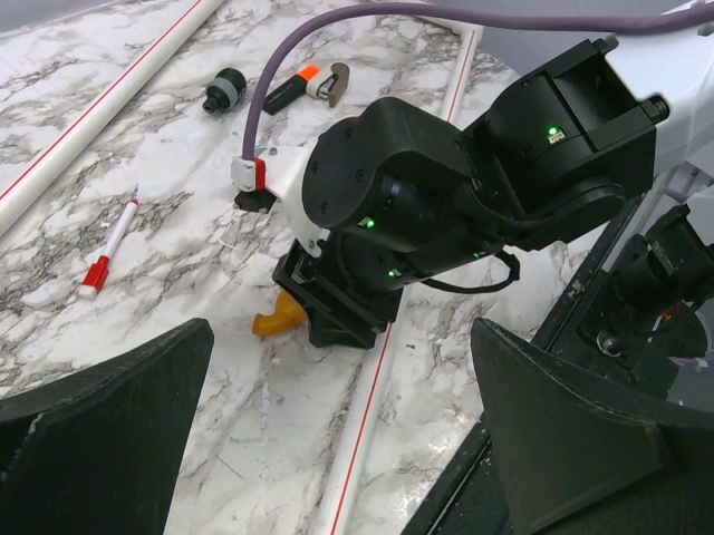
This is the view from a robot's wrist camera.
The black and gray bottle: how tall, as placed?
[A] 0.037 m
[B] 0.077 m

A

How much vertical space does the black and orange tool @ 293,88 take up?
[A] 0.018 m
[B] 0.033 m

A

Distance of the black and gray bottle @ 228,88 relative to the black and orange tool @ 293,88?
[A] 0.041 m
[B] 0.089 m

B

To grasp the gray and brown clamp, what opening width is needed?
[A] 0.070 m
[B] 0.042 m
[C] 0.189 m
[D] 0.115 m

B

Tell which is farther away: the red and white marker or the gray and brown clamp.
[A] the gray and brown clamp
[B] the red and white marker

A

